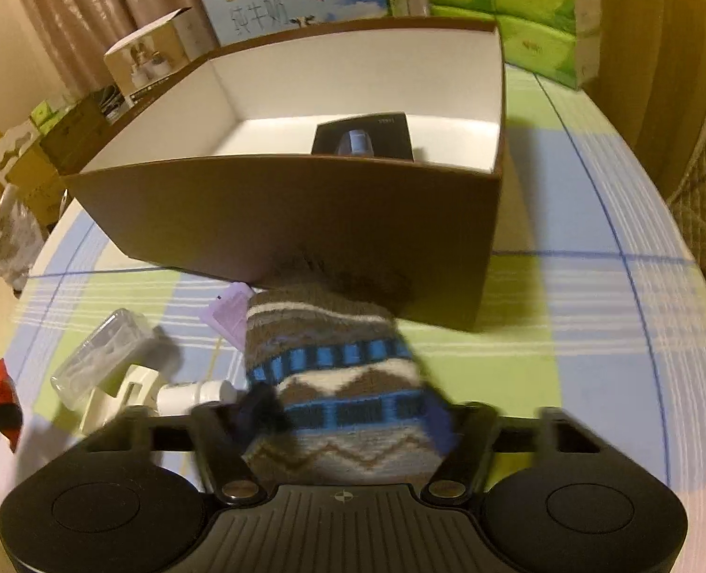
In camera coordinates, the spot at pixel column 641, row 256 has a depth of 20cm.
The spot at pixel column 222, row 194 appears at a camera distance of 17cm.
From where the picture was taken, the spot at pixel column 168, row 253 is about 26cm away.
